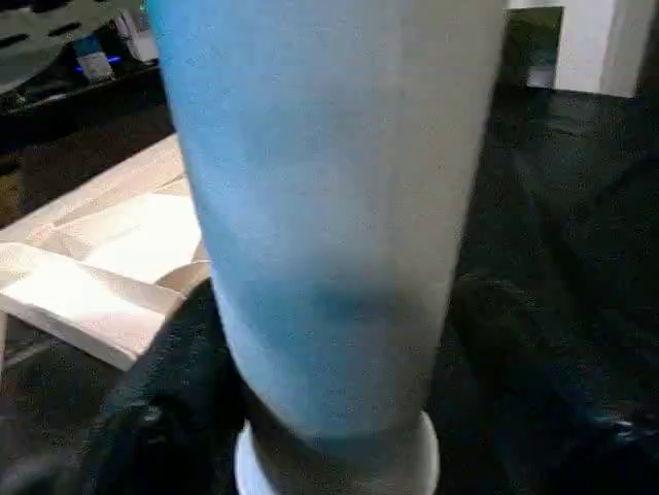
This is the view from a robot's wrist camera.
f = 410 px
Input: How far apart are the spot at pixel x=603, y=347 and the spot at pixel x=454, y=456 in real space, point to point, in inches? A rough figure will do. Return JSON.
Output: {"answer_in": 5}
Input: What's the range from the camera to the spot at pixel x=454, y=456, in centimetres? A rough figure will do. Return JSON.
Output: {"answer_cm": 21}
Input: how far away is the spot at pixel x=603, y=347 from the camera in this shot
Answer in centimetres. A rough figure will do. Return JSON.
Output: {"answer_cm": 25}
